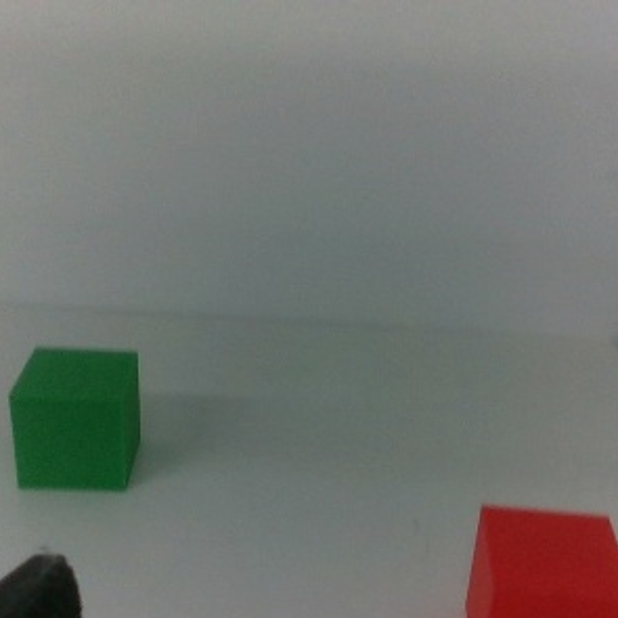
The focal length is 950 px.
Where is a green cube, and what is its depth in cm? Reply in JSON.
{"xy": [76, 422], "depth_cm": 43.7}
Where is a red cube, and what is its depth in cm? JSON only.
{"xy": [552, 604], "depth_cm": 33.2}
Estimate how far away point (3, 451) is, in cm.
46.4
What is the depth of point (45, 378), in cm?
44.3
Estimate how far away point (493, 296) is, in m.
0.654
